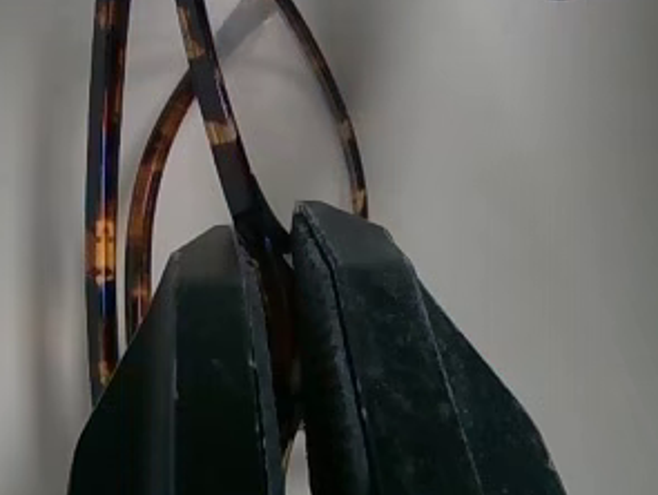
The surface at column 436, row 467 sits seven centimetres from the camera.
In this image, the depth of the surface at column 496, row 228 is roughly fourteen centimetres.
The estimated depth of the surface at column 351, row 326 from the camera is eight centimetres.
From the lens, the surface at column 43, row 288 is about thirteen centimetres away.
The estimated distance from the surface at column 43, row 288 to the surface at column 516, row 420 is nine centimetres.
In this image, the surface at column 627, row 179 is behind the surface at column 516, row 420 by roughly eight centimetres.
Seen from the camera, the surface at column 565, row 201 lies at a depth of fourteen centimetres.
